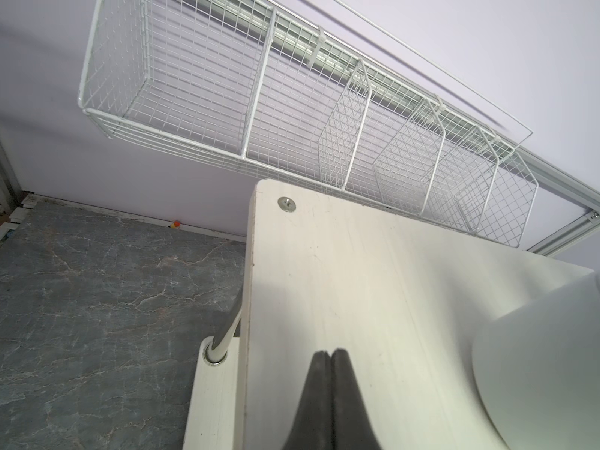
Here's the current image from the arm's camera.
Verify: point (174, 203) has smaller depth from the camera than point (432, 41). no
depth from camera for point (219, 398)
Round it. 0.33 m
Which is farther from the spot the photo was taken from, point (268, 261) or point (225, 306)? point (225, 306)
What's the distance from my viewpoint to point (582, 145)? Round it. 0.43 m
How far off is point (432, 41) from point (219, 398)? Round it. 0.51 m
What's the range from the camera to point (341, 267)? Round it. 0.15 m
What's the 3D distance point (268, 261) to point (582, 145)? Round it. 0.65 m
